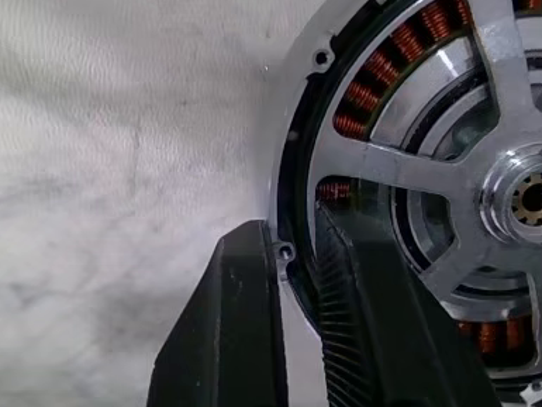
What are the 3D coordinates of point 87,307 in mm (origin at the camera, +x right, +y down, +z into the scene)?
(-44, 25, 132)

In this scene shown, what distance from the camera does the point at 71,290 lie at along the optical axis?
130 millimetres

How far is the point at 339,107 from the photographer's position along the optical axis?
0.111m

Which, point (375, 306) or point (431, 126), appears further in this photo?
point (431, 126)

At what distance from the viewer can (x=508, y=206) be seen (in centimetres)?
10.8

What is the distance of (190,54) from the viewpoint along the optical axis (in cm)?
12.9

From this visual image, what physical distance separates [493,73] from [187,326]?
0.073 metres

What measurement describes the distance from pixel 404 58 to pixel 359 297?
0.185ft

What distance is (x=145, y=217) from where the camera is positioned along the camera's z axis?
13.3 centimetres

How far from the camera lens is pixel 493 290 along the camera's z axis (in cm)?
12.1

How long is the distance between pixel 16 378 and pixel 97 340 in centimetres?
2.1

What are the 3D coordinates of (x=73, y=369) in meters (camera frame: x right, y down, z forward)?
(-0.048, 0.040, 0.133)

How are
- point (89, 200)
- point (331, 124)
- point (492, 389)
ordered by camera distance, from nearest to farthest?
point (492, 389), point (331, 124), point (89, 200)

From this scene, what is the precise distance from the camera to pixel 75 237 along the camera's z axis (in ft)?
0.422

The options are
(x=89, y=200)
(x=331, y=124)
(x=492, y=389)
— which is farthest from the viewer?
(x=89, y=200)

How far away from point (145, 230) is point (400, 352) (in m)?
0.083

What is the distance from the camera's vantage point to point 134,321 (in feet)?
0.445

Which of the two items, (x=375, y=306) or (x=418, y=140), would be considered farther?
(x=418, y=140)

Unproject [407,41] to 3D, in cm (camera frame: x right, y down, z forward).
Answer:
(2.6, -3.1, 10.7)

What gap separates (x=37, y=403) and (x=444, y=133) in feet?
0.365

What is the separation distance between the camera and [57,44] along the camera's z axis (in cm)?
12.1

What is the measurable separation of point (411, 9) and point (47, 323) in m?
0.105

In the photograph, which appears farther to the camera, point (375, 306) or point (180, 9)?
point (180, 9)
